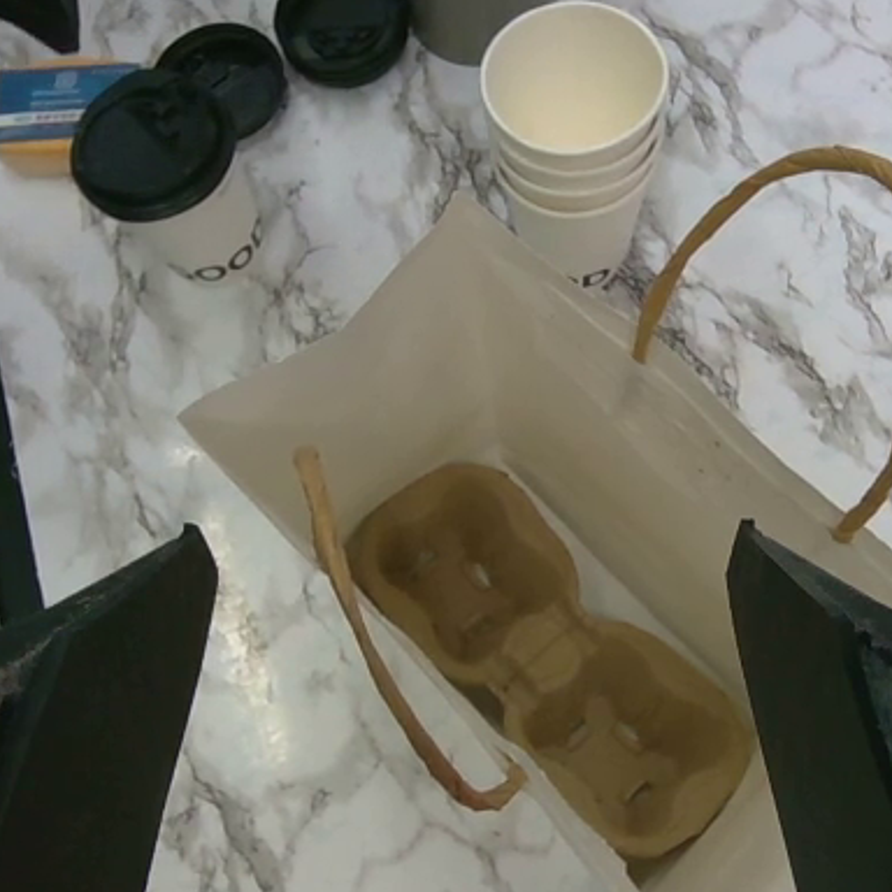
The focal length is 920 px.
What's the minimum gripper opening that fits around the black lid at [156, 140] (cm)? It measures about 8.5 cm.
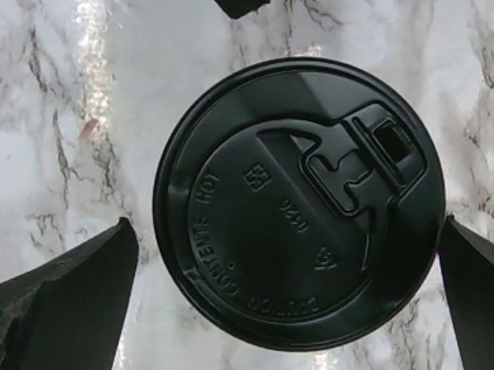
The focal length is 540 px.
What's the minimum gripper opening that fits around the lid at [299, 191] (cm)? It measures about 8.3 cm.
